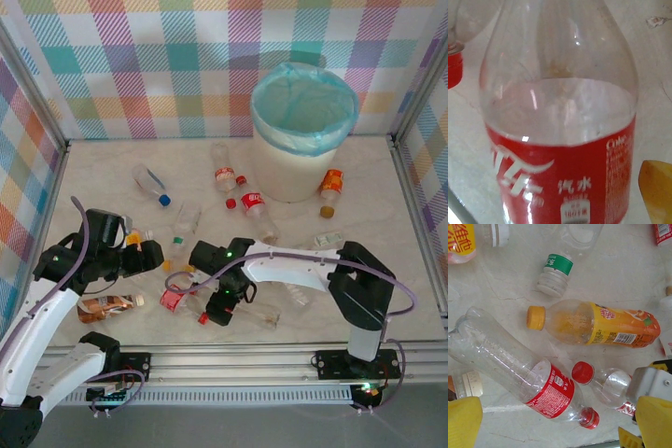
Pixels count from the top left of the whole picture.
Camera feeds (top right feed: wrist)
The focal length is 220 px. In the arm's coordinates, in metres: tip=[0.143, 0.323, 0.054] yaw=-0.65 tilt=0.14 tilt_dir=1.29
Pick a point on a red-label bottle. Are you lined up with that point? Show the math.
Red-label bottle: at (562, 140)
Going straight down, the gripper lands at: (540, 173)
Gap right in the picture ≈ 0.007 m
Gap up in the picture ≈ 0.027 m
Picture right, in the arm's axes = (cos(yaw), sin(yaw)) = (cos(-0.65), sin(-0.65)) = (0.796, -0.605)
Picture up, in the arm's axes = (-sin(yaw), cos(yaw)) = (0.605, 0.796)
Move = gap right · picture right + gap up · picture up = 0.007 · (0.796, -0.605) + 0.027 · (0.605, 0.796) = (0.022, 0.017) m
Goal = tip + move = (0.143, 0.323) + (0.022, 0.017) = (0.165, 0.340) m
Length of the move = √(0.022² + 0.017²) = 0.028 m
Lined up (within 0.02 m)? 0.028 ≥ 0.02, so no
